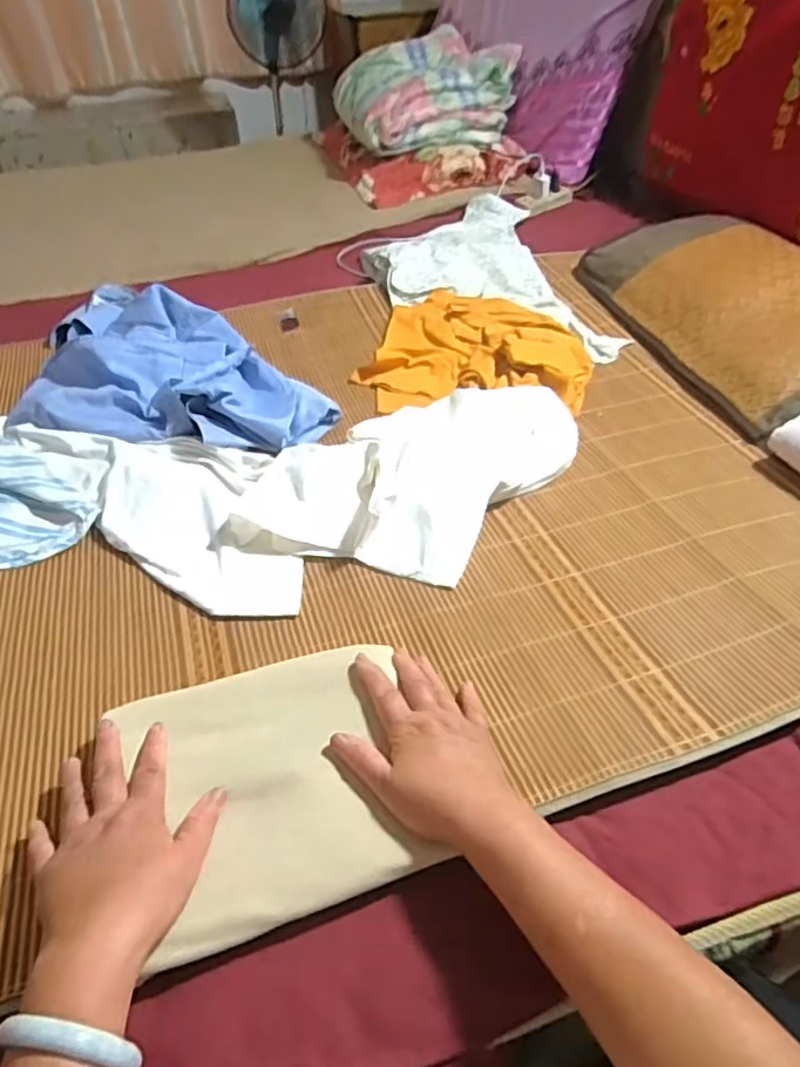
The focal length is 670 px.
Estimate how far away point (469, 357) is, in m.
1.02
